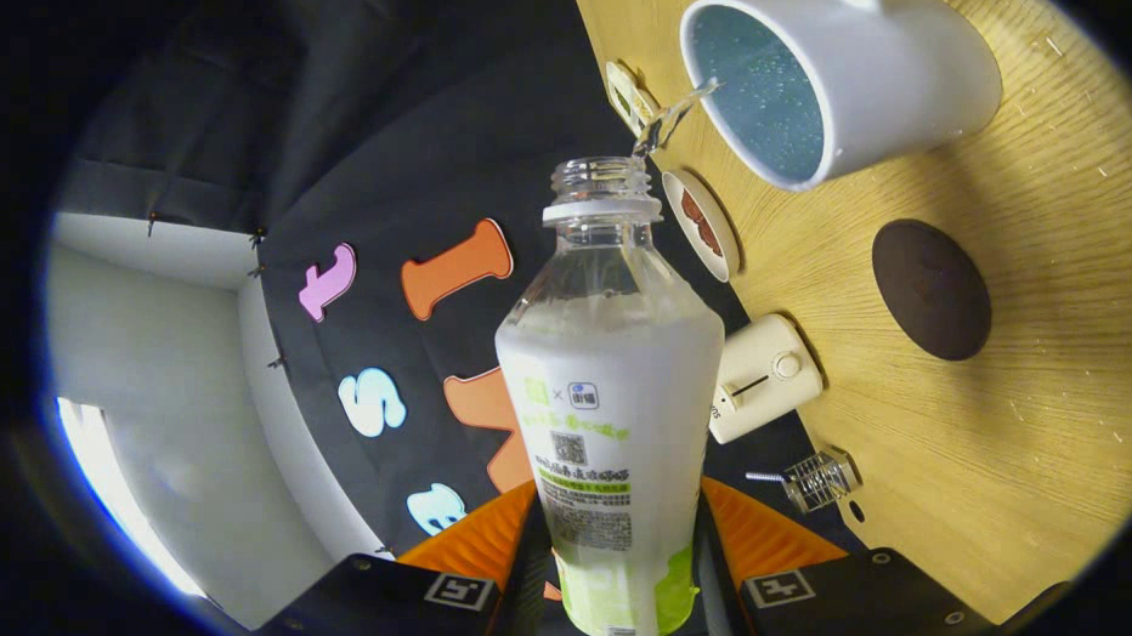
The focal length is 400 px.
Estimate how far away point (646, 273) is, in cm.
9.6
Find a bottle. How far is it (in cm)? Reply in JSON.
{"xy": [609, 339], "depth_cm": 8.3}
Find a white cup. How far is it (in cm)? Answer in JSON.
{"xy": [858, 72], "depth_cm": 5.7}
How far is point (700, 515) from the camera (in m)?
0.11
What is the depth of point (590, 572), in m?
0.10
